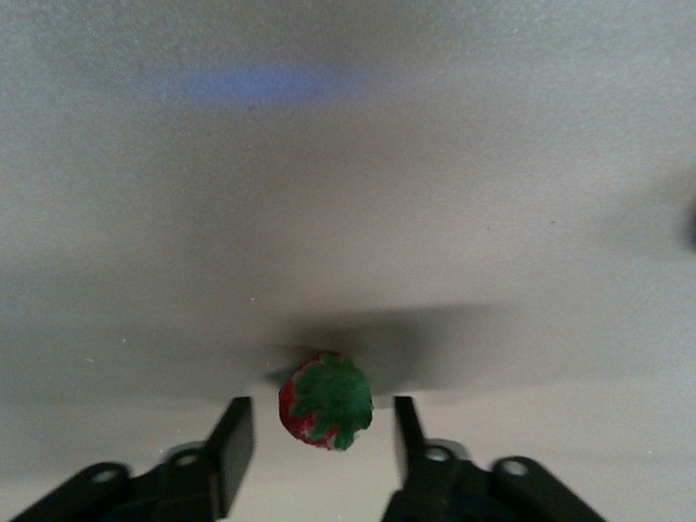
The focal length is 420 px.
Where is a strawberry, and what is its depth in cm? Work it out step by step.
Pixel: (324, 401)
Opposite edges: (296, 436), (358, 370)
Size in the image = √((358 - 296)² + (436 - 370)²) = 91 px
Physical size ≈ 3.0 cm
Distance = focal length × physical size / size in the image = 420 × 3.0 / 91 = 13.8 cm
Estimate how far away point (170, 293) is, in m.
0.140
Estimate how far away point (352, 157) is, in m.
0.112
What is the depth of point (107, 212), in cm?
12.2
